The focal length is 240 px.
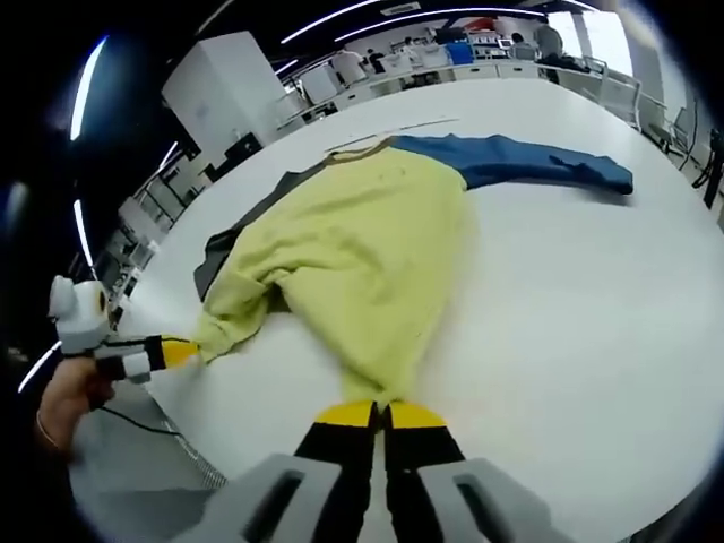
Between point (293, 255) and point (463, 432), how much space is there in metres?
0.184

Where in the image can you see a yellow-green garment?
(351, 249)

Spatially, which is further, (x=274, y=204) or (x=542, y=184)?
(x=274, y=204)

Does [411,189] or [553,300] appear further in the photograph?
[411,189]

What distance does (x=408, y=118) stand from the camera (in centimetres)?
42.4

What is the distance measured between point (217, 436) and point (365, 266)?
20.5 centimetres

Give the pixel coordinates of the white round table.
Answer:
(588, 317)

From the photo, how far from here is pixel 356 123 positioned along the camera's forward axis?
0.547m

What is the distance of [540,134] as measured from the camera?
234 millimetres

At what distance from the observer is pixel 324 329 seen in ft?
0.475

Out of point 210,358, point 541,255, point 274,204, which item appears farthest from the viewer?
point 274,204

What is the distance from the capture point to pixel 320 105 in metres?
1.800

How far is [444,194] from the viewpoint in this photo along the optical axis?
0.672 ft

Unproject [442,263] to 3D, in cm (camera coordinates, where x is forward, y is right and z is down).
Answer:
(16.5, 4.8, -1.9)

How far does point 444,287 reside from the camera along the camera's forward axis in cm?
15.2

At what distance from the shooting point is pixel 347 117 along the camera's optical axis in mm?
670

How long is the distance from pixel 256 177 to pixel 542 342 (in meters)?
0.798

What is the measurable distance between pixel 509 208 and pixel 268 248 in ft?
0.745

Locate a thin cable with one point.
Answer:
(147,428)

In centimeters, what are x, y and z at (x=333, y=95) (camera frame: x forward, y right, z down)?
(173.9, -41.6, -192.0)
